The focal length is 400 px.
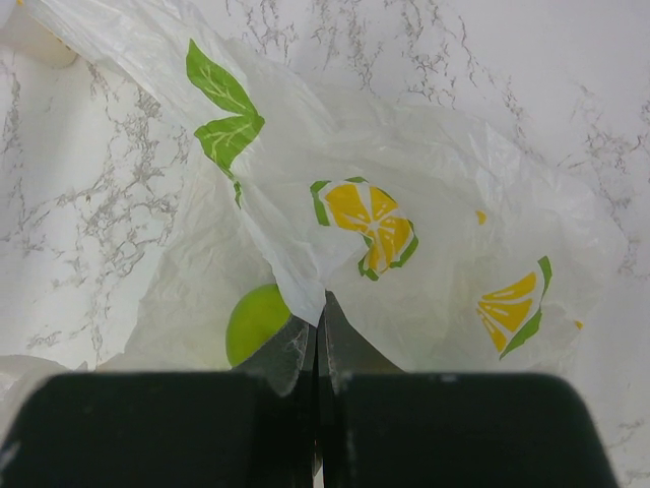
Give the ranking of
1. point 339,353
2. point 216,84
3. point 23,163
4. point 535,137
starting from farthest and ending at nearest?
point 23,163 > point 535,137 > point 216,84 > point 339,353

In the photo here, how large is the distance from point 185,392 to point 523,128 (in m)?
0.364

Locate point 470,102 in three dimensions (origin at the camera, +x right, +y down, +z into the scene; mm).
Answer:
(127, -123, 341)

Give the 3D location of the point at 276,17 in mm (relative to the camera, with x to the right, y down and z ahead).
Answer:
(-45, -221, 384)

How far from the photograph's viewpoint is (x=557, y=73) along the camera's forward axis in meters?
0.331

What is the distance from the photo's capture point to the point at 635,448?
11.29 inches

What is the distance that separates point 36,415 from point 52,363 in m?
0.428

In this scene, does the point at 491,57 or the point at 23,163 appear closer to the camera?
the point at 491,57

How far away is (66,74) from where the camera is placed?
41.9 cm

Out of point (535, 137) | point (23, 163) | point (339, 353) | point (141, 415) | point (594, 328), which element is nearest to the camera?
point (141, 415)

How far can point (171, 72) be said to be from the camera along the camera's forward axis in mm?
180

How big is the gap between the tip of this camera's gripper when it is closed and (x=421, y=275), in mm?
185

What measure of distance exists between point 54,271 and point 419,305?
351 mm

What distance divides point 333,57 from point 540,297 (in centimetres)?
27.7

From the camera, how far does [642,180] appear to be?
30.9cm

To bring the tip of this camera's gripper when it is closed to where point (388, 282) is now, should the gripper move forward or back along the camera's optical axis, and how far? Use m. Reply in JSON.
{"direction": "forward", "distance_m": 0.158}

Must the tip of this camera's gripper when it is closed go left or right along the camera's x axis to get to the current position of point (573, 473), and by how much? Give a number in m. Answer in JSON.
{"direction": "right", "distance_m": 0.020}

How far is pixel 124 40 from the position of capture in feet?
0.582

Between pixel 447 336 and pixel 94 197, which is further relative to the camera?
pixel 94 197

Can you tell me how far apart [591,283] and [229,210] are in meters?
0.316

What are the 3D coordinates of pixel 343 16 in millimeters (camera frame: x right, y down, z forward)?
(19, -215, 372)

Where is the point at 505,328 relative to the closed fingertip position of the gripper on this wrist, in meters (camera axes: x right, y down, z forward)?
(0.147, 0.046, 0.165)

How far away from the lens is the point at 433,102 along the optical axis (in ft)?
1.136

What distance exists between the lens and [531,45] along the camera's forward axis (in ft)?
1.109

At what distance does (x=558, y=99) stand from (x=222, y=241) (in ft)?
1.046

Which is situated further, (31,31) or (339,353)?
(31,31)

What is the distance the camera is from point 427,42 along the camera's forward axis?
0.354 m
